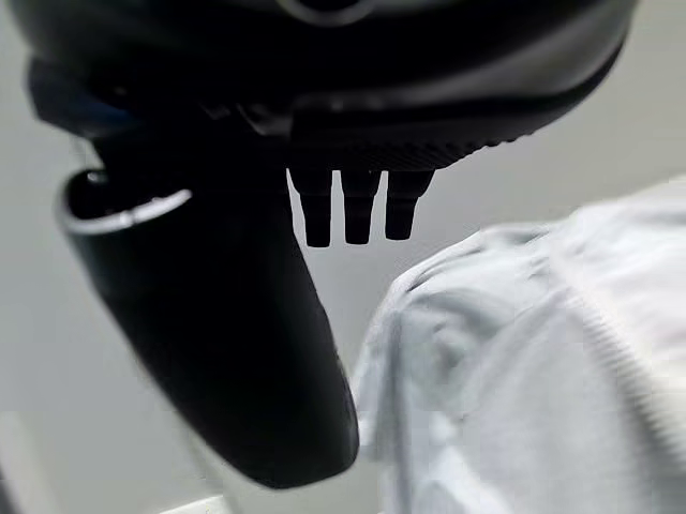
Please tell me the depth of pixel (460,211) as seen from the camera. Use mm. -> About 410 millimeters.
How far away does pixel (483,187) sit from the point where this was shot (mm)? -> About 407 millimeters.
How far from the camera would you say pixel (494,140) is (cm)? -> Around 6.4 centimeters.
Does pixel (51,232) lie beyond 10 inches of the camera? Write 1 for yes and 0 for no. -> 1
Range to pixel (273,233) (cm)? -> 6.0 centimeters from the camera.
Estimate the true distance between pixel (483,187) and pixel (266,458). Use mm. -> 409 millimeters or so.
